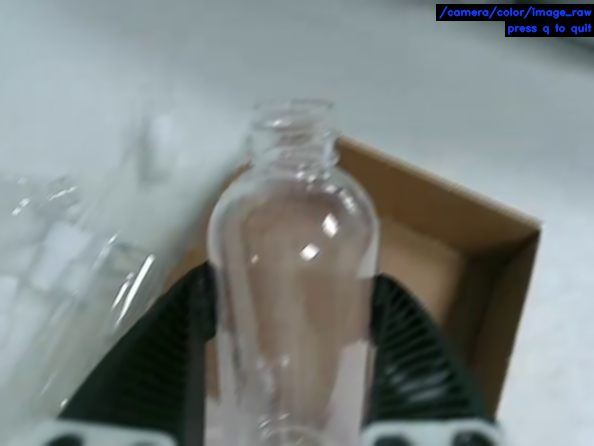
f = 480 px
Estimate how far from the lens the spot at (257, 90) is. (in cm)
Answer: 36.7 cm.
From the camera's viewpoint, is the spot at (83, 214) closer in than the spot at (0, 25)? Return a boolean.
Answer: True
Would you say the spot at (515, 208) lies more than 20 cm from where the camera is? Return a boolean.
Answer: True
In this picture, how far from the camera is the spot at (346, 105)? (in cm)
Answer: 36.6 cm.
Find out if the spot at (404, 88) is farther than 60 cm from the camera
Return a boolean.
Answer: False
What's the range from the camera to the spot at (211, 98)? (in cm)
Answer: 35.9 cm.
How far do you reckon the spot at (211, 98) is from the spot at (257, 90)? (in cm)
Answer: 3.5 cm.
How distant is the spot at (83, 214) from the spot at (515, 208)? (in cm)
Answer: 28.7 cm.
